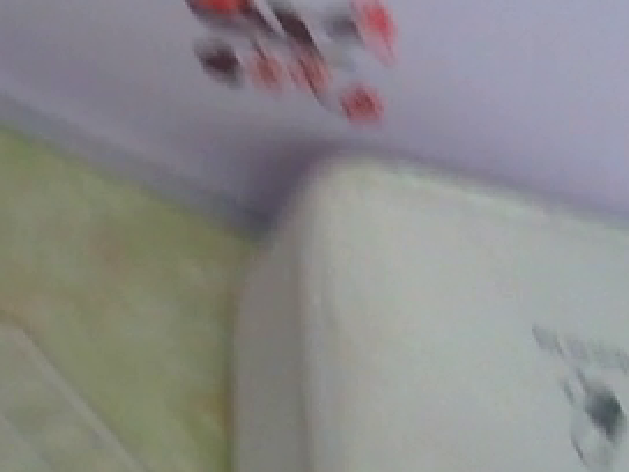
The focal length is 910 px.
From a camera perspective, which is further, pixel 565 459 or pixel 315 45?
pixel 315 45

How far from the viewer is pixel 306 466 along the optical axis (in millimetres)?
332

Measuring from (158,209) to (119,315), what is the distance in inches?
2.96

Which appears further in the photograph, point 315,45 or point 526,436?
point 315,45

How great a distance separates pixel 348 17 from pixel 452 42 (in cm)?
5.0

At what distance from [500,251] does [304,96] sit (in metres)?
0.13

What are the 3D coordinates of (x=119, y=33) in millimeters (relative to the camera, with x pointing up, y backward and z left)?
(105, -471, 101)

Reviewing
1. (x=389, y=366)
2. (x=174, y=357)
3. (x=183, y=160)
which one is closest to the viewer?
(x=389, y=366)

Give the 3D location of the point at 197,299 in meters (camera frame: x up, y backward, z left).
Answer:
(-0.032, -0.459, 0.060)

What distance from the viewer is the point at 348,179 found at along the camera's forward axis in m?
0.42

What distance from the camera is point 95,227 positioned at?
45.9cm

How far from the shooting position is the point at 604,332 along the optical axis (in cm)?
42.5

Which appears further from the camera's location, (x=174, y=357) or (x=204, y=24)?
(x=204, y=24)

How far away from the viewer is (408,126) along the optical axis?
1.582 feet

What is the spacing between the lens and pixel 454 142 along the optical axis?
0.48 meters

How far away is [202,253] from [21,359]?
0.13 m

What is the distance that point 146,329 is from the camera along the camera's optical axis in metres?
0.43

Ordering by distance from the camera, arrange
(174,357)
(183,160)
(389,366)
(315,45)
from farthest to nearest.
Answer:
(183,160) > (315,45) > (174,357) > (389,366)

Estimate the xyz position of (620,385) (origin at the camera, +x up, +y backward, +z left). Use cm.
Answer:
(-6.5, -41.0, -12.9)

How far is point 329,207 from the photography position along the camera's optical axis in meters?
0.40

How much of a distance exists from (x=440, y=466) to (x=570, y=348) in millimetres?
100

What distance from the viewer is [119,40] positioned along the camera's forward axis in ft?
1.55

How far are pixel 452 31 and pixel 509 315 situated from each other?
13.5 centimetres
